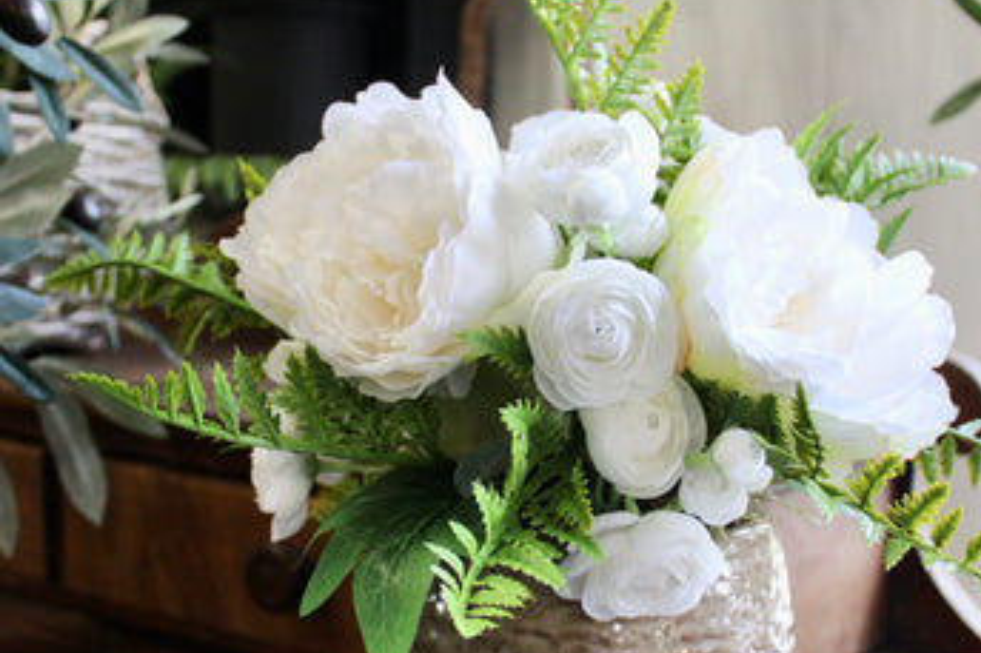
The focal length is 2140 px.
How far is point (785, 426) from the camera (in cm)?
77.6
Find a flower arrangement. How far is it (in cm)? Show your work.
Location: (568, 335)
Opposite edges: (55, 283), (945, 352)
Size in the image = sqrt((945 - 55)^2 + (352 - 283)^2) = 893 px
True size: about 32.0 cm
Distance = focal length * true size / size in the image = 2140 * 32.0 / 893 = 76.7 cm
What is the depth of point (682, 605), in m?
0.774
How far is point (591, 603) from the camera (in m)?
0.774
